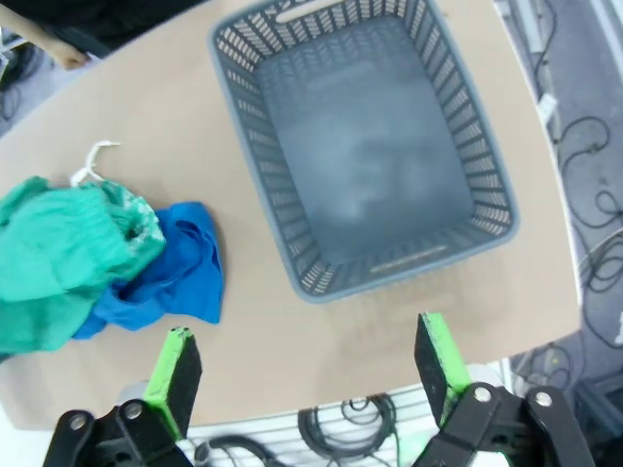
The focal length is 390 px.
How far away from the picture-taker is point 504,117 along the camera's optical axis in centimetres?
42.4

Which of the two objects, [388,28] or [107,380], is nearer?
[388,28]

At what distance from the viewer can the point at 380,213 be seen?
0.461m

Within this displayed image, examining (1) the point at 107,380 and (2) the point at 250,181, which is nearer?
(2) the point at 250,181

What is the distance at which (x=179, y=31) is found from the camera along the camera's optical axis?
1.570ft

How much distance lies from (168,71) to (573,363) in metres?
1.649

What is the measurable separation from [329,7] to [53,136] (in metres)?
0.482

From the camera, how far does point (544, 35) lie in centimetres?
114.9

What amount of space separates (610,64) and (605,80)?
0.292ft

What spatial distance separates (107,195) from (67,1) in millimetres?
360

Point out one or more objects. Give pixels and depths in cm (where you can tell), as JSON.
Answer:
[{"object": "white drawstring", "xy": [91, 159], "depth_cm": 51.8}, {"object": "bottoms", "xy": [50, 260]}]

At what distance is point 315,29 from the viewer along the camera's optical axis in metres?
0.425

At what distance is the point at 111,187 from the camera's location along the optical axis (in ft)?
1.556

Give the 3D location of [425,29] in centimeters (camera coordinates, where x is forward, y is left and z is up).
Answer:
(35.5, -11.8, 21.6)

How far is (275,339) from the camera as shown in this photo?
1.659ft

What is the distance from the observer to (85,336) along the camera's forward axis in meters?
0.510

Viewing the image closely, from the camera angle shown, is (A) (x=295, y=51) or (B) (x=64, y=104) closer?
(A) (x=295, y=51)

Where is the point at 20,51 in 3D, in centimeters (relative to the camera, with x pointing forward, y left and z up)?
(152.1, 160.0, 102.1)
